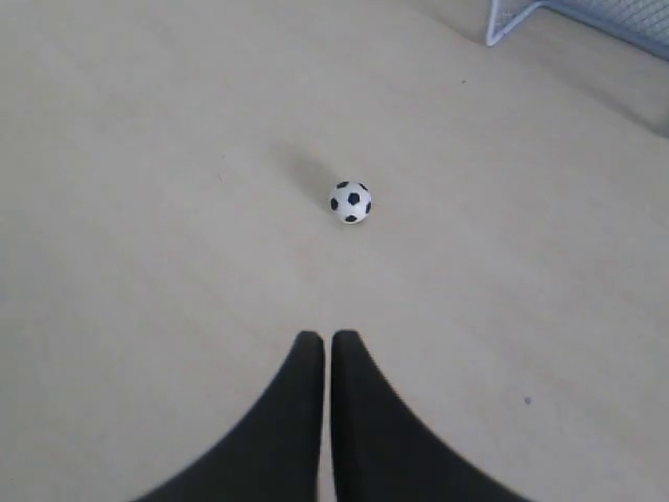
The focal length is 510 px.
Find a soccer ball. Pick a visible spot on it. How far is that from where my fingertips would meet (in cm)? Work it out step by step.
Where the fingertips would meet: pixel (330, 366), depth ≈ 12.0 cm
Soccer ball: pixel (349, 198), depth ≈ 41.5 cm
Forward = object depth - fingertip depth = 41.5 - 12.0 = 29.5 cm
Right of the fingertips ≈ 1.4 cm
Down from the fingertips ≈ -5.7 cm
Total distance = √(forward² + right² + down²) = √(29.5² + 1.4² + (-5.7)²) = 30.1 cm
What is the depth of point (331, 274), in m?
0.42
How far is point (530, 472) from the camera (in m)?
0.33
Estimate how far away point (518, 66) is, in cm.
50.5
